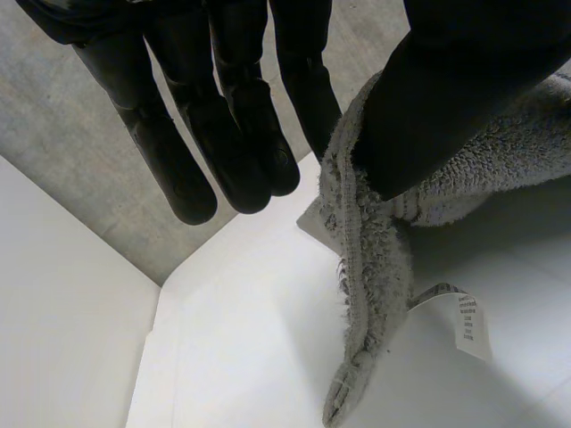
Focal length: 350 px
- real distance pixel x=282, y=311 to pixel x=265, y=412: 10 cm
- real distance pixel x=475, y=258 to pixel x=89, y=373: 41 cm
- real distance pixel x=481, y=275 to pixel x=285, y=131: 48 cm
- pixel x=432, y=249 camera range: 26 cm
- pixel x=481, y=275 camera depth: 22 cm
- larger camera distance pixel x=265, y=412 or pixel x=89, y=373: pixel x=89, y=373
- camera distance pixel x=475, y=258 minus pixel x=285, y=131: -41 cm
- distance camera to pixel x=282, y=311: 34 cm
